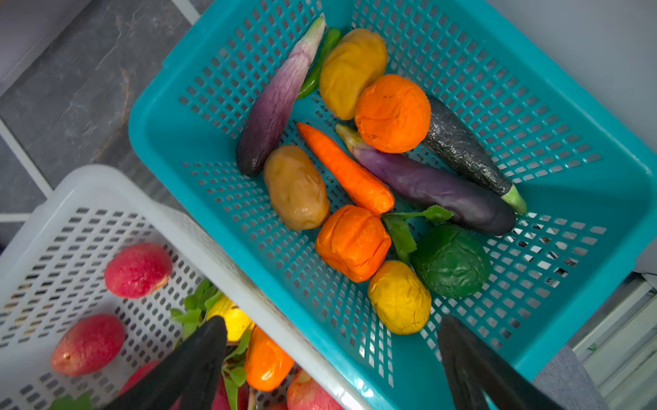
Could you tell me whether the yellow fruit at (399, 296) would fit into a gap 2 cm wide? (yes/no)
No.
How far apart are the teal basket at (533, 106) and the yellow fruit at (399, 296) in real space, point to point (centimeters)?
Approximately 18.5 cm.
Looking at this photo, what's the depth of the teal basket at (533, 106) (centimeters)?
Approximately 18.9 cm.
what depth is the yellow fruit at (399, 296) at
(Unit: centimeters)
Approximately 20.2 cm.
